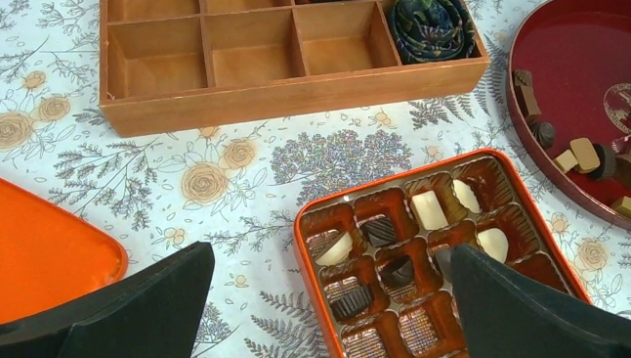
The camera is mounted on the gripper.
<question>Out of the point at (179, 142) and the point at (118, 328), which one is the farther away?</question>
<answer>the point at (179, 142)</answer>
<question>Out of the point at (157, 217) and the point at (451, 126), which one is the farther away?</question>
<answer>the point at (451, 126)</answer>
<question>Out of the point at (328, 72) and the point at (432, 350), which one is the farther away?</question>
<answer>the point at (328, 72)</answer>
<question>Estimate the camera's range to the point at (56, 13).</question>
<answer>about 17.6 inches</answer>
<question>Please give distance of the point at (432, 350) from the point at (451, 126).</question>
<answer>about 8.4 inches</answer>
